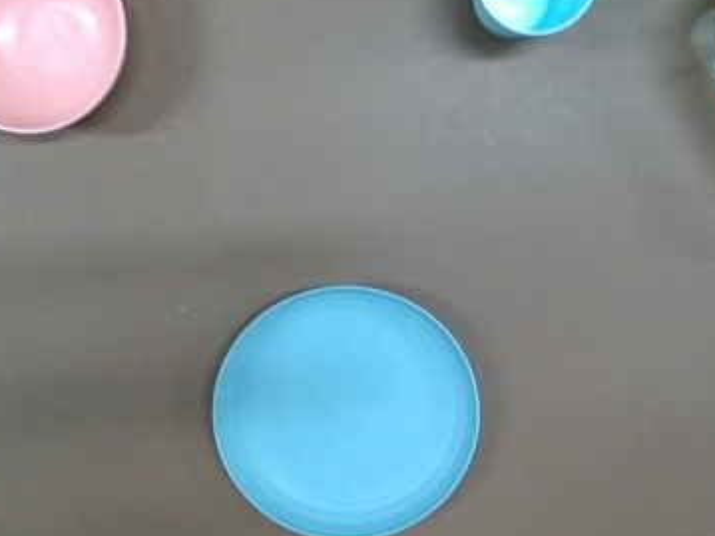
**Estimate the camera's range to the spot at pixel (471, 277).**
approx. 22.6 in

**I want to know how far the spot at pixel (182, 48) is from the camera.**
approx. 21.9 in

**Give me the direct distance from the spot at pixel (347, 204) to the spot at pixel (471, 277).**
approx. 4.2 in

**depth from camera for the spot at pixel (642, 533)**
approx. 23.6 in

**distance camera the spot at pixel (234, 515)**
approx. 23.7 in

**Camera distance of the spot at pixel (16, 36)?**
approx. 21.6 in

**Give me the range from the camera to the spot at pixel (347, 204).**
approx. 22.4 in

**Range to the spot at pixel (473, 359)?**
approx. 23.0 in

